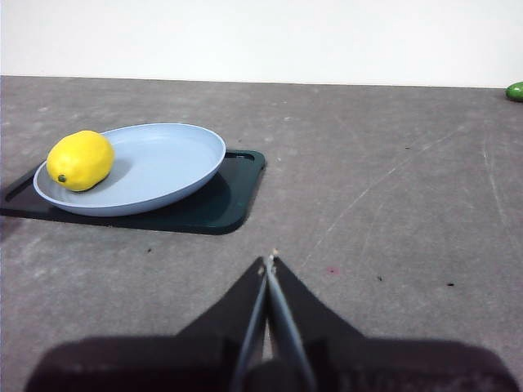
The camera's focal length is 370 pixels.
Which lies at the greater depth: the yellow lemon or the light blue plate? Reply in plain English.
The light blue plate, I'd say.
How wide do my fingers need to spread to hold the yellow lemon? Give it in m. Reply in plain English.
Probably around 0.068m.
Let me know the depth of the flat black tray. Give it in m. Reply in plain English.
0.382m, roughly.
